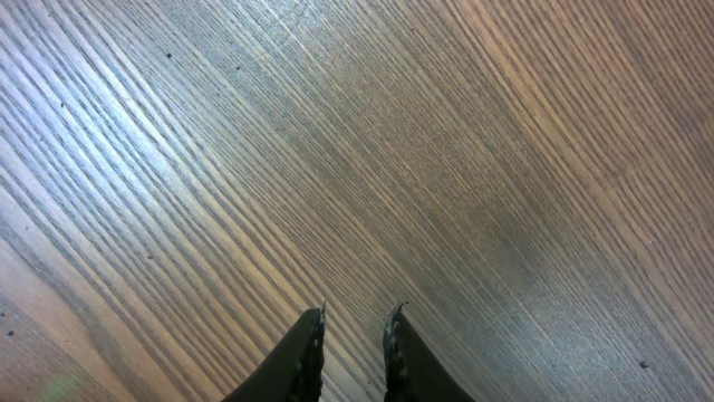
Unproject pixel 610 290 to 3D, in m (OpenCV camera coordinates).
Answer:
(0.124, 0.043, 0.176)

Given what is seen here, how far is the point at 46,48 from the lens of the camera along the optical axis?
16.4cm

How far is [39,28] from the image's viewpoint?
16.2cm

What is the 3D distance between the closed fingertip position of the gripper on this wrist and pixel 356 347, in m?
0.11

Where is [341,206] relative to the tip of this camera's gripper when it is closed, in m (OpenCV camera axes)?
(-0.006, -0.032, 0.078)

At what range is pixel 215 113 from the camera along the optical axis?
166mm

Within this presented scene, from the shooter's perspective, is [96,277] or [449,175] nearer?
[449,175]

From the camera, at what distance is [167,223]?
18.2 centimetres

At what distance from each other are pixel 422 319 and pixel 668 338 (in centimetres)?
12.4

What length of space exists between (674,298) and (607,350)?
40 millimetres

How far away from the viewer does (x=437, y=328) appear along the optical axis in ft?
0.61

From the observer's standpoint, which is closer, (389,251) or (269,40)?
(269,40)

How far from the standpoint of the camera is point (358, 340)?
0.629 ft

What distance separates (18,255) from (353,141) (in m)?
0.19

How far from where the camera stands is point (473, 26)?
0.15 meters

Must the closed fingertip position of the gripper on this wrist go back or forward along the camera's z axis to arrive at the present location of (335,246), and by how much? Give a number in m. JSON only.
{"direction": "forward", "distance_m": 0.084}

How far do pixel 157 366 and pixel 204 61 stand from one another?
0.17 m

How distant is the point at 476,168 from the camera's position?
16.5cm

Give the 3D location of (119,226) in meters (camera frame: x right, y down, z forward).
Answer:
(-0.122, 0.012, 0.184)

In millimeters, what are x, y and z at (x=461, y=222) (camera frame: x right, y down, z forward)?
(49, 10, 172)

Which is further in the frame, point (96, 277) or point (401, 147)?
point (96, 277)

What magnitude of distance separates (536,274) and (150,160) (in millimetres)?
196

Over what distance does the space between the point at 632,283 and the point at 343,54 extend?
17.5cm

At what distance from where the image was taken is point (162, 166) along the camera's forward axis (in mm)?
175

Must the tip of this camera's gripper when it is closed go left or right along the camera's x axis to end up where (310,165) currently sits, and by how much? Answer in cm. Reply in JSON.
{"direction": "left", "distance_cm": 2.1}
